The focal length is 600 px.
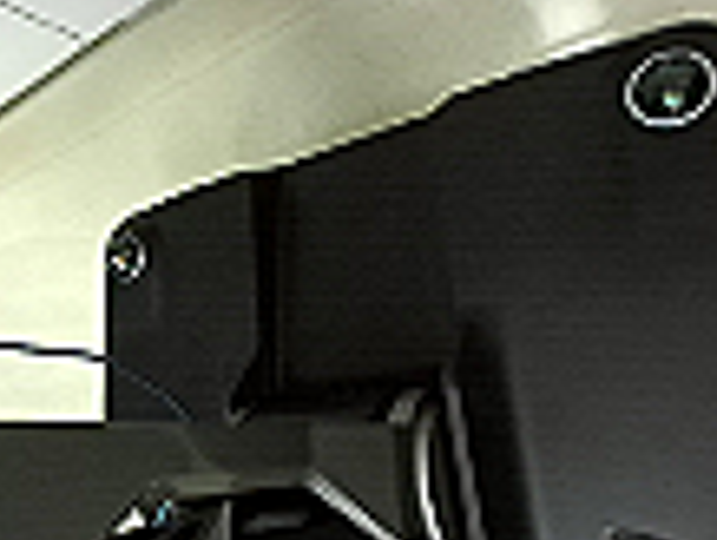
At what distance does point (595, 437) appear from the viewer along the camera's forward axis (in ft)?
1.35

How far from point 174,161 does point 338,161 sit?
1.640 feet

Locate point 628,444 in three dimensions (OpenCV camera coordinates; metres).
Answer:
(0.179, 0.117, 0.403)

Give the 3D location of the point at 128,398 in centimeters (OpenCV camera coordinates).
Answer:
(-25.6, 14.3, 64.6)

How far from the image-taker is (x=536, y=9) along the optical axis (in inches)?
29.95

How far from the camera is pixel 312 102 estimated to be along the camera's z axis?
2.917 ft

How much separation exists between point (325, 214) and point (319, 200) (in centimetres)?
1.9

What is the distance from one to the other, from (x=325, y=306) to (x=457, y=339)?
0.519 ft

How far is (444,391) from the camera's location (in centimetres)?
41.2

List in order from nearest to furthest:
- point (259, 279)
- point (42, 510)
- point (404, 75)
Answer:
point (42, 510), point (259, 279), point (404, 75)

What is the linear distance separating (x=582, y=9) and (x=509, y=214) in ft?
1.38

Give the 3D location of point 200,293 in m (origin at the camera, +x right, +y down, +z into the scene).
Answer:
(-0.165, 0.024, 0.611)

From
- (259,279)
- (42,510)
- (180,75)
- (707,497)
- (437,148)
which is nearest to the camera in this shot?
(42,510)

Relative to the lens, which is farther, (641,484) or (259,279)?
(259,279)

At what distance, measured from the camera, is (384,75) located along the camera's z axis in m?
0.84

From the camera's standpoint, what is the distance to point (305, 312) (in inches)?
22.79

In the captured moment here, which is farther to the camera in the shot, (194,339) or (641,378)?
(194,339)

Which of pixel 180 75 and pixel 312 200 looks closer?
pixel 312 200

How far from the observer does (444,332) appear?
0.48 meters

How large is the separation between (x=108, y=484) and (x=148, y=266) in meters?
0.47

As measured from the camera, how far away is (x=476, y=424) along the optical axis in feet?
1.43

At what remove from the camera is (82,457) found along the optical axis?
8.22 inches
